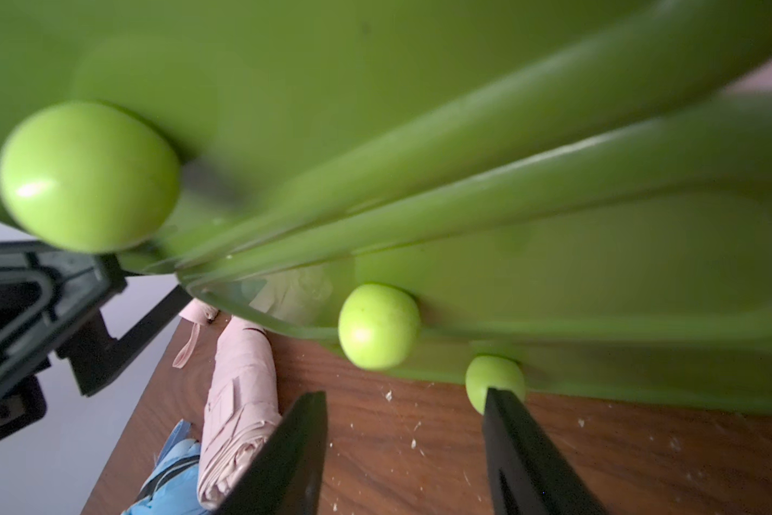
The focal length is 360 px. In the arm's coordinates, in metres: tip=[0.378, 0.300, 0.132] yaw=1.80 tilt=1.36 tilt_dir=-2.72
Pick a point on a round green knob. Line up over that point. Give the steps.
Round green knob: pixel (89, 168)
Spot straight below the gripper: (388, 411)
Offset right in the image ≈ 0.011 m, after correcting for the viewing angle (in raw pixels, the point is left of the landing spot)
Offset up in the image ≈ 0.008 m
Image right, in the arm's axes = (cos(yaw), sin(yaw)) = (cos(1.80), sin(1.80)) = (-0.227, 0.974)
Image up, in the arm's axes = (-sin(yaw), cos(yaw)) = (-0.974, -0.227)
Move = offset right × image right + offset up × image up = 0.011 × (-0.227, 0.974) + 0.008 × (-0.974, -0.227) = (-0.010, 0.009) m
Target = tip + move = (0.378, 0.300) + (-0.010, 0.009) = (0.368, 0.309) m
Distance to move = √((-0.010)² + 0.009²) = 0.013 m
Lined up already (within 0.02 m)? 0.013 < 0.02, so yes
